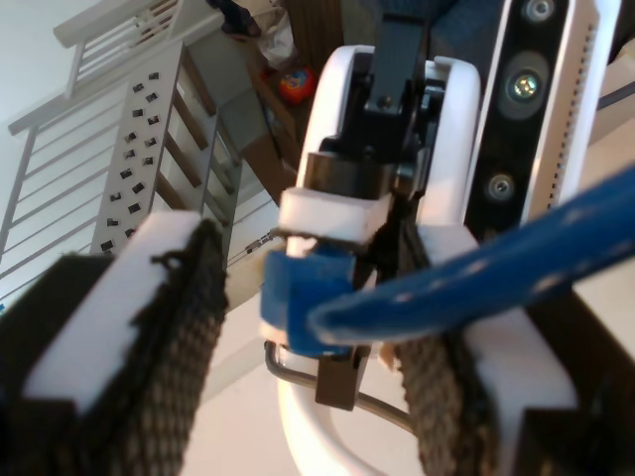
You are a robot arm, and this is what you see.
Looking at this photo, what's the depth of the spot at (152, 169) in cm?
272

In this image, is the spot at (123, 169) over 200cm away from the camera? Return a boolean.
True

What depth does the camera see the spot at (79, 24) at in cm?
279

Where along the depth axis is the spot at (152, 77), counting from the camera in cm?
283

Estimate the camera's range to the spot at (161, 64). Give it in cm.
285

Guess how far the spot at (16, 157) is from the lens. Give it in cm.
303

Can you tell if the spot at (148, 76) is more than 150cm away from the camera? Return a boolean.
True

